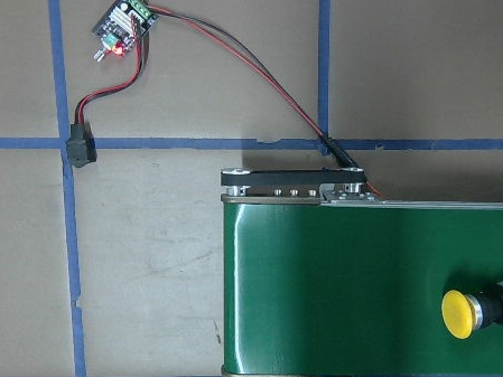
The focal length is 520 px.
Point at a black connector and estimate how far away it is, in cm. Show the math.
Position in the image: (81, 143)
Edge pixels: (81, 124), (81, 167)
Size in the image = 167 - 124 = 43 px
Physical size ≈ 3.8 cm
Distance = focal length · physical size / size in the image = 520 · 3.8 / 43 = 46.0 cm
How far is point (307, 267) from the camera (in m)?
0.430
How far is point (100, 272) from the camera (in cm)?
50.0
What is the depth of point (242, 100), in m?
0.477
